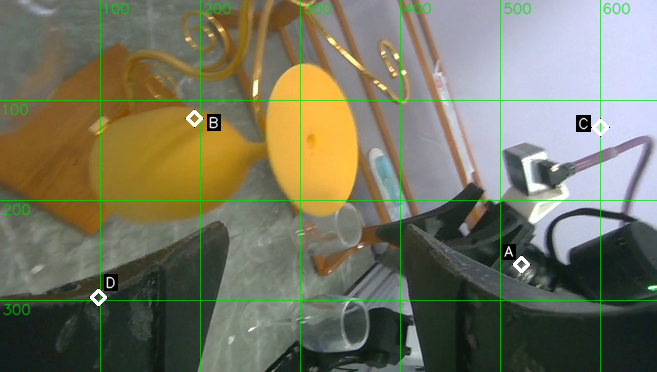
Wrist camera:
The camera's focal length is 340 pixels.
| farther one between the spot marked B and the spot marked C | the spot marked C |
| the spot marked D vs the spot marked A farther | the spot marked A |
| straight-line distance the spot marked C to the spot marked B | 663 mm |
